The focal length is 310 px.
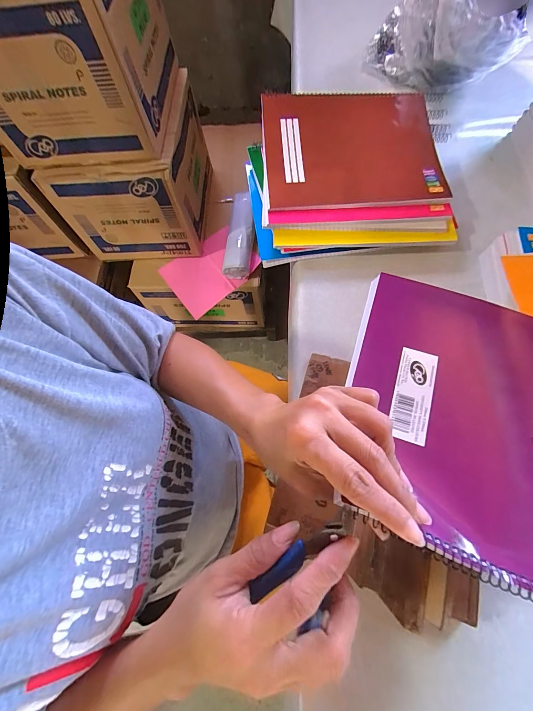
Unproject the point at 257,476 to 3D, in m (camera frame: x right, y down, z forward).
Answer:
(-0.014, 0.196, 0.498)

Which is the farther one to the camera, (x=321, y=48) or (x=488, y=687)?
(x=321, y=48)

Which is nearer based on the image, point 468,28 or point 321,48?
point 468,28

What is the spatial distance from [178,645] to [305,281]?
392 millimetres

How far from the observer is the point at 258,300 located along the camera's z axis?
1002 millimetres

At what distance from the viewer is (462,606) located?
27.7cm

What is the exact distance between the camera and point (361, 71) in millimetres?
608

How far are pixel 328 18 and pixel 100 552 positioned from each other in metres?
1.046

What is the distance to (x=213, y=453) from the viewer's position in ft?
1.326

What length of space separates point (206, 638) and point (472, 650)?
0.873 feet

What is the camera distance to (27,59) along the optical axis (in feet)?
1.749

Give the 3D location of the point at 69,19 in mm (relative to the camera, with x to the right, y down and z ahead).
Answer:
(-314, -535, 491)

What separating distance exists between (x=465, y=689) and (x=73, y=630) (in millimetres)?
328

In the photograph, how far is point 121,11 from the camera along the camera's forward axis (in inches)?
21.62

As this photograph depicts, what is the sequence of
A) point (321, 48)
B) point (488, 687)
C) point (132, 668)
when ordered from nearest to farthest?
1. point (132, 668)
2. point (488, 687)
3. point (321, 48)

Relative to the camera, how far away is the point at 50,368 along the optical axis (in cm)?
21.2

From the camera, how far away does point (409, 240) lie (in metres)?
0.420

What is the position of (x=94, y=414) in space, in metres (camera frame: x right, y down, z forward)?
(-0.127, 0.044, 0.227)

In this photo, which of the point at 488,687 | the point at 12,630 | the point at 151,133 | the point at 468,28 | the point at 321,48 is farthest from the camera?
the point at 321,48

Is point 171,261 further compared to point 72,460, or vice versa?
point 171,261

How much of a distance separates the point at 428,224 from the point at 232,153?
2.979 feet

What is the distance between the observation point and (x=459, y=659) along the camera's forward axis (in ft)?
0.910

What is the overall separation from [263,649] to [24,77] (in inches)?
34.73
